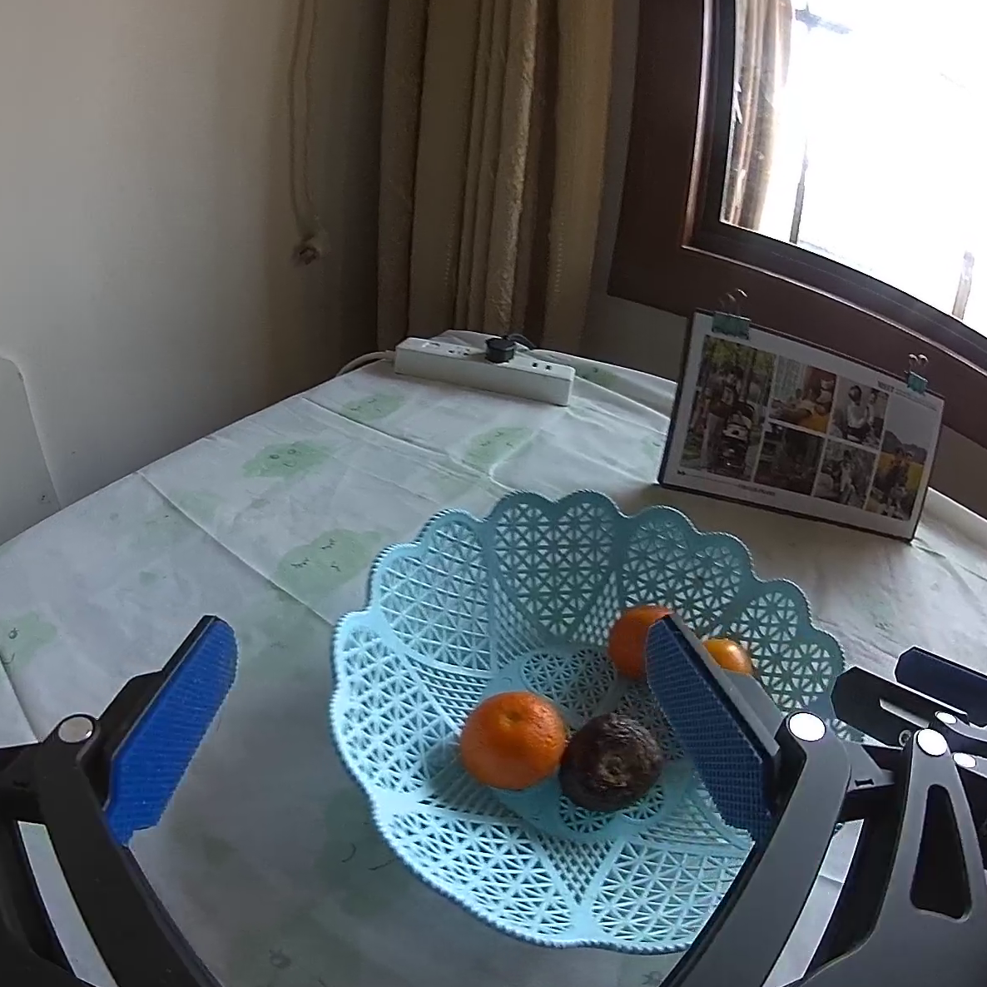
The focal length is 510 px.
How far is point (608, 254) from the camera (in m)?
0.78
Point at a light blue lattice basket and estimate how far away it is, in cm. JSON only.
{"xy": [508, 599], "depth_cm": 24.7}
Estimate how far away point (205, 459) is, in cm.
36.3
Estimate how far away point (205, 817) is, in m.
0.15
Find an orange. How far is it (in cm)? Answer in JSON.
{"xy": [513, 738], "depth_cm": 16.3}
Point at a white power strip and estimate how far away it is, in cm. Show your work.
Pixel: (527, 377)
Edge pixels: (395, 350), (572, 385)
Apparent size = sqrt((572 - 395)^2 + (385 - 350)^2) = 180 px
Physical size ≈ 18.6 cm
Distance from the camera = focal length * physical size / apparent size = 510 * 18.6 / 180 = 52.7 cm
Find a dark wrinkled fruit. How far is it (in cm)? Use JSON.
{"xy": [610, 768], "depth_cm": 15.9}
